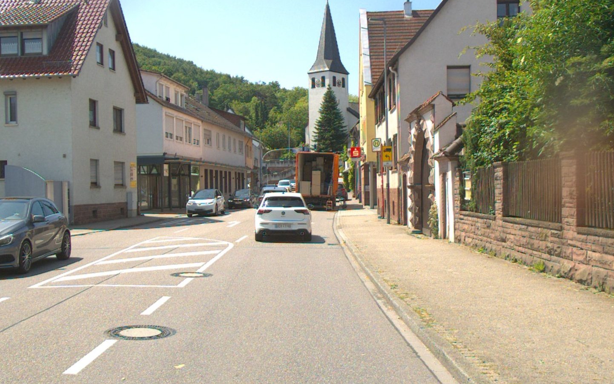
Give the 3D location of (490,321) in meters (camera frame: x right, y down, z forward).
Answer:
(2.03, 1.36, 7.65)

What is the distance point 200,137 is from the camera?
55584 mm

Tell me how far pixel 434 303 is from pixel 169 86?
44441mm

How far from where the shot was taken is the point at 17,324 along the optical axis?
7.71 m

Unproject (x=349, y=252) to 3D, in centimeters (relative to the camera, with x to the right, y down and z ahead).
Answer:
(108, 145, 1736)

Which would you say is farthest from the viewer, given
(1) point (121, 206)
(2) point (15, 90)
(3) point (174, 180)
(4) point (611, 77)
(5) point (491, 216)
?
(3) point (174, 180)

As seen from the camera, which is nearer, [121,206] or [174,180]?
[121,206]

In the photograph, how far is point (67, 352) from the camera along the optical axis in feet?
21.3

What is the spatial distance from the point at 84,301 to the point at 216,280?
282 cm

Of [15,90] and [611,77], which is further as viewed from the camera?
[15,90]

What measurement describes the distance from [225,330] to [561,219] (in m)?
6.23

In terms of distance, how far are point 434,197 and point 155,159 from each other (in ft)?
94.1

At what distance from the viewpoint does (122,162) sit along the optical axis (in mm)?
38850

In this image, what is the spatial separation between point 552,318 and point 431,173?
13962 millimetres

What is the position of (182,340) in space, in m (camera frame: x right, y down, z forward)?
(-1.31, 1.48, 7.18)

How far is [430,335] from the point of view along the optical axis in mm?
7144

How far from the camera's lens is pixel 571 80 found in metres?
11.2

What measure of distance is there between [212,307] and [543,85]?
21.8 ft

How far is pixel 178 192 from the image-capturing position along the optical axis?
2106 inches

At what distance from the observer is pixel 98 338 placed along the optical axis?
7.10 metres

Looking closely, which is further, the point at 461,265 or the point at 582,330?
the point at 461,265

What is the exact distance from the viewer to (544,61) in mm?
11397

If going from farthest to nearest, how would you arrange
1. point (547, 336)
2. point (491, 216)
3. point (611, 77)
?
point (491, 216) > point (611, 77) > point (547, 336)
